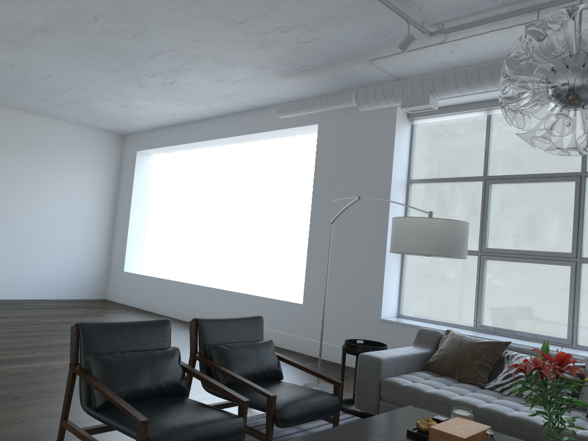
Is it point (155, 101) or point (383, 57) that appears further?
point (155, 101)

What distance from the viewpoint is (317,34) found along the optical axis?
4.66 meters

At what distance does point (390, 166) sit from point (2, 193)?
261 inches

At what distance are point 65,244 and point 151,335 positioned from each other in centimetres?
686

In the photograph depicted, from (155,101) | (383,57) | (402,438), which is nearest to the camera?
(402,438)

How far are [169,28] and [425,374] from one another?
12.5 ft

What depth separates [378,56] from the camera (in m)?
5.05

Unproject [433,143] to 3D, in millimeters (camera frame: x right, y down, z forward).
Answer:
(4733, -2595, 17237)

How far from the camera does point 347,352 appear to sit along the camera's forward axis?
404 cm

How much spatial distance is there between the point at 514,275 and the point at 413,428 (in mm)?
15409

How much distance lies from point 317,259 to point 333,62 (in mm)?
2329

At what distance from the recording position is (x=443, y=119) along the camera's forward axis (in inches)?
220

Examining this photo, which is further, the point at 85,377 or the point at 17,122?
the point at 17,122

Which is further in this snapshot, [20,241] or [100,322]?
[20,241]

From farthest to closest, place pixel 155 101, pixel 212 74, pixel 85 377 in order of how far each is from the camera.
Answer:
pixel 155 101 → pixel 212 74 → pixel 85 377

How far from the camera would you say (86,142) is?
9559 mm

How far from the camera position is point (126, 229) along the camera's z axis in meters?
9.61

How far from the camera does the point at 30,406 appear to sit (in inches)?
138

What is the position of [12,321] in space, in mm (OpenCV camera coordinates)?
(-3683, 1320, 6672)

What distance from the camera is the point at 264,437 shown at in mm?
2997

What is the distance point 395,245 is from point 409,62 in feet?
9.58

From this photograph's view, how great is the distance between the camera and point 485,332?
504 centimetres

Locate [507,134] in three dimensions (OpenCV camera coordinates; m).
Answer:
(7.63, -3.06, 18.16)
